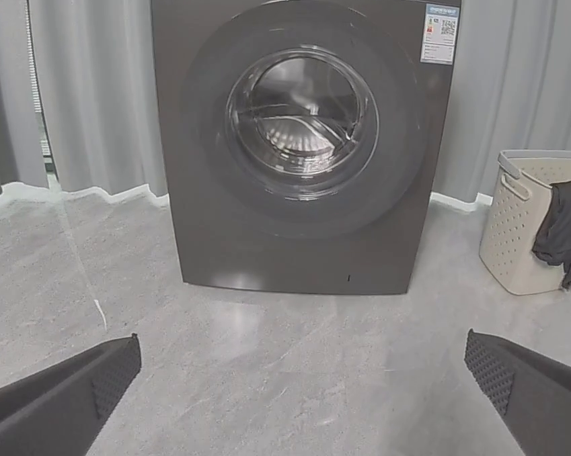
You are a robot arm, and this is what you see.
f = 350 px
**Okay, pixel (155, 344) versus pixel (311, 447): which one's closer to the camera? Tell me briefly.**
Should be pixel (311, 447).

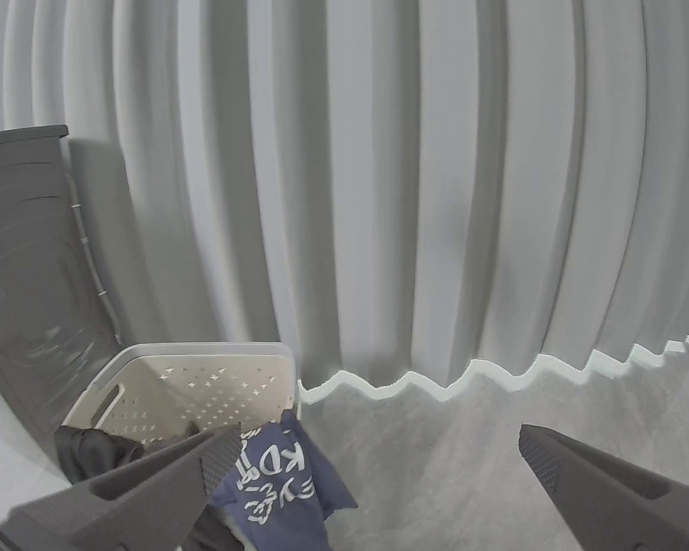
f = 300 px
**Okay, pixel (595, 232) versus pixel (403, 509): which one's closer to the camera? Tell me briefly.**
Should be pixel (403, 509).

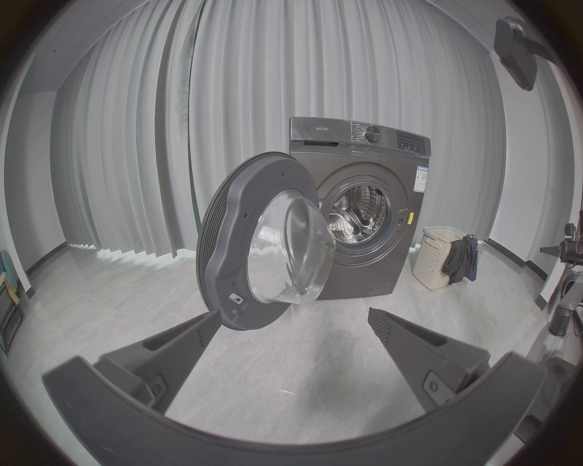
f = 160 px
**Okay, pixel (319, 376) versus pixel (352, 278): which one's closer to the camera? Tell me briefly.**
Should be pixel (319, 376).

